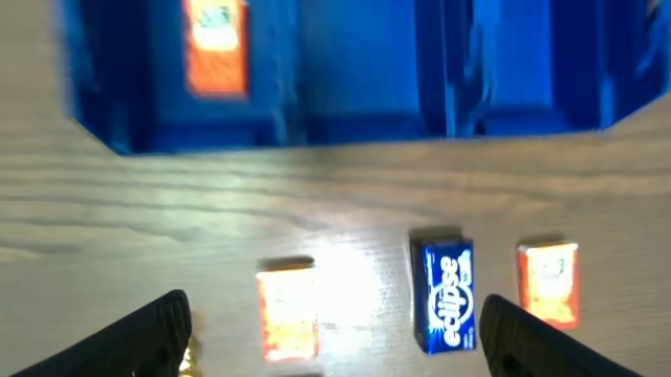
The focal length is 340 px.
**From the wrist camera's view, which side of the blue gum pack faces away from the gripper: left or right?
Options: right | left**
right

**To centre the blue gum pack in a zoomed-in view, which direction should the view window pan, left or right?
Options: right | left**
right

